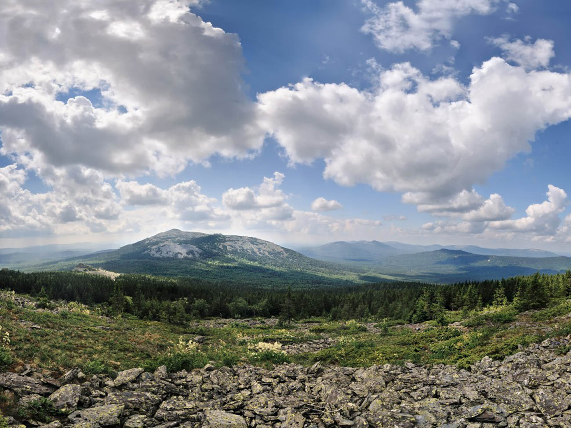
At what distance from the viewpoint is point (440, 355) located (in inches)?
1057

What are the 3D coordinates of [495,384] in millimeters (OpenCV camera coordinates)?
(12771, 10375, 16125)

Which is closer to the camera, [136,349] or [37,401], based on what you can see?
[37,401]

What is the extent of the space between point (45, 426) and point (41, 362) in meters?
10.5

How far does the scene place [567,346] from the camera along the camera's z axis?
19516 millimetres

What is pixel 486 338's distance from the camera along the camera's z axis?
95.2 ft

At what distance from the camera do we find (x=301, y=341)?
1802 inches

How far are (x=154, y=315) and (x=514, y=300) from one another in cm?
7721

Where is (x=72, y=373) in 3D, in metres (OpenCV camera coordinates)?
(-14.11, 10.60, 17.56)

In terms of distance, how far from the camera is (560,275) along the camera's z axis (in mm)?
64938

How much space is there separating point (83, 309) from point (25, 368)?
2059 inches

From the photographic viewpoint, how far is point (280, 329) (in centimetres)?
6544

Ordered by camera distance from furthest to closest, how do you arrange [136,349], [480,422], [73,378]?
[136,349], [73,378], [480,422]

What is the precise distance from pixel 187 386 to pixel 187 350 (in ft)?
52.6

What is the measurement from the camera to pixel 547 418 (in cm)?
1213

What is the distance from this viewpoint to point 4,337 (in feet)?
71.2

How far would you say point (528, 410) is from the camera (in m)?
12.9

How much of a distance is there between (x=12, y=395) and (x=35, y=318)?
2652 centimetres

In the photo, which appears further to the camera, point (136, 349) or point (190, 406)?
point (136, 349)

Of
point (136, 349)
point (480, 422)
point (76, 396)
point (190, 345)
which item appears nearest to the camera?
point (480, 422)

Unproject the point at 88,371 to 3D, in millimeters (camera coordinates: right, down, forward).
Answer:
(-14075, 11294, 18922)

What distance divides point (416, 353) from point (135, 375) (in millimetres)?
27370

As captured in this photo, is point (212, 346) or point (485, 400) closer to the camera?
point (485, 400)
